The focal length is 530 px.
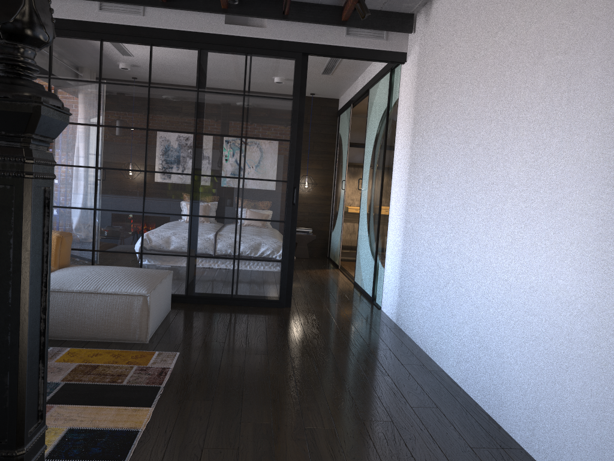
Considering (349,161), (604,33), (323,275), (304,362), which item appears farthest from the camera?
(349,161)

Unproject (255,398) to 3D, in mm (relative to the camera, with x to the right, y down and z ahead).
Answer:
(-271, 872, 2815)

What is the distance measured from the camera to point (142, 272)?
13.7 ft

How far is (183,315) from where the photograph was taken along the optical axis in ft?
14.7

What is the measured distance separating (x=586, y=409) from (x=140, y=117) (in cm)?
412

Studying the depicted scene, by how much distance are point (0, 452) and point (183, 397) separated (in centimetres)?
160

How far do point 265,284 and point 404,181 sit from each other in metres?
1.59

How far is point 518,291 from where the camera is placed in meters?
2.59

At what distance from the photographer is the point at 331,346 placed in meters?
3.87

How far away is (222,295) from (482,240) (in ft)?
8.83

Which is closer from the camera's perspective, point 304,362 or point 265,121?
point 304,362

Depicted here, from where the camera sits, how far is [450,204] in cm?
359

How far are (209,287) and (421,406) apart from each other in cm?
262

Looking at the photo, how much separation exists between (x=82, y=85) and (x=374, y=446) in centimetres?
397

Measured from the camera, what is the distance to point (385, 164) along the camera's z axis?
5.59 meters

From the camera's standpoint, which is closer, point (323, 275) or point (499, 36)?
point (499, 36)

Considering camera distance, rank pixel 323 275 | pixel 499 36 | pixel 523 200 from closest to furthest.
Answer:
pixel 523 200 → pixel 499 36 → pixel 323 275

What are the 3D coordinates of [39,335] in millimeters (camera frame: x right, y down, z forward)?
(-652, 246, 1295)

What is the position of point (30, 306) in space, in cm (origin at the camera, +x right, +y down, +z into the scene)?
(-63, 16, 121)

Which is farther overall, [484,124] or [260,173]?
[260,173]

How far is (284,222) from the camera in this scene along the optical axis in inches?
196

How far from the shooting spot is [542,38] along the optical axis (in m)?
2.52

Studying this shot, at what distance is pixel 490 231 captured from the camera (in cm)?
294
